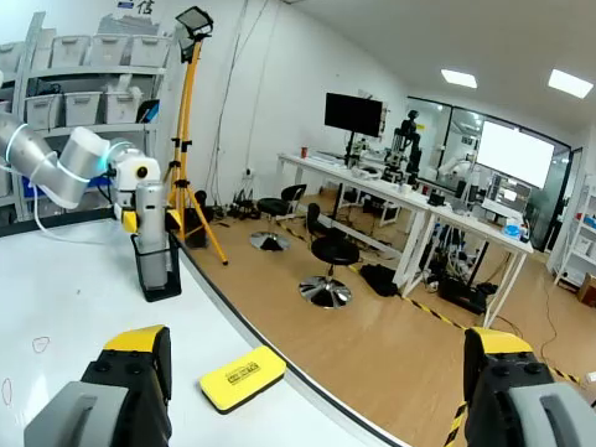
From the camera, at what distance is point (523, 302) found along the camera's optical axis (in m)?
1.844

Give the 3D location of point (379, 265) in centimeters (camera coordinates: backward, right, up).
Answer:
(-205.9, 66.9, -34.9)

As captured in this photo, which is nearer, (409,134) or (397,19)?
(397,19)

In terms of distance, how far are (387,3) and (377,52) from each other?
1.773 m

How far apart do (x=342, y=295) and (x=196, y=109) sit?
2189mm

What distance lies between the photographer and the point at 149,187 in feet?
1.145

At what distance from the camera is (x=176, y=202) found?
6.092 ft

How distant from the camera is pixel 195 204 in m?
1.823

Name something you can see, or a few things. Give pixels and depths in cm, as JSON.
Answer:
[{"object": "eraser", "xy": [242, 377], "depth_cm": 27.3}]

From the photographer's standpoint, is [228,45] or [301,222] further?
[301,222]

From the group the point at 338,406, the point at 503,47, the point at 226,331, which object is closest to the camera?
the point at 338,406

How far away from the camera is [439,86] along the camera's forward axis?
4291 millimetres

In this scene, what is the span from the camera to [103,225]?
0.574m

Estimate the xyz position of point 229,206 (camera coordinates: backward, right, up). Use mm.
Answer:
(-2911, -779, 195)

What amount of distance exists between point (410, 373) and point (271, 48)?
3.362m

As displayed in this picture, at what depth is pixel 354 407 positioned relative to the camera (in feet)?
3.158

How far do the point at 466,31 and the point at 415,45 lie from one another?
104.2 cm

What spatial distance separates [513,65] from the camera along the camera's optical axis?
6.818 feet
